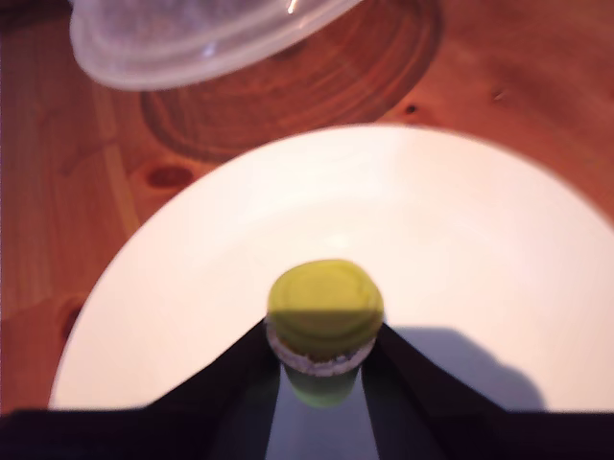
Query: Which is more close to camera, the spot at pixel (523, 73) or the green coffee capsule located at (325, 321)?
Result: Closer: the green coffee capsule located at (325, 321)
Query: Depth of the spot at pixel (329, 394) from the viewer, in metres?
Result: About 0.119 metres from the camera.
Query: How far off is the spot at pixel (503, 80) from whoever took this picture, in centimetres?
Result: The spot at pixel (503, 80) sits about 21.9 centimetres away.
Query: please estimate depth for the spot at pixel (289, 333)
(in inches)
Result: That's 4.2 inches.
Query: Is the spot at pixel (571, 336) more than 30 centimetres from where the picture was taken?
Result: nope
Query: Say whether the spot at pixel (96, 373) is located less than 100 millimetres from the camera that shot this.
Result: nope
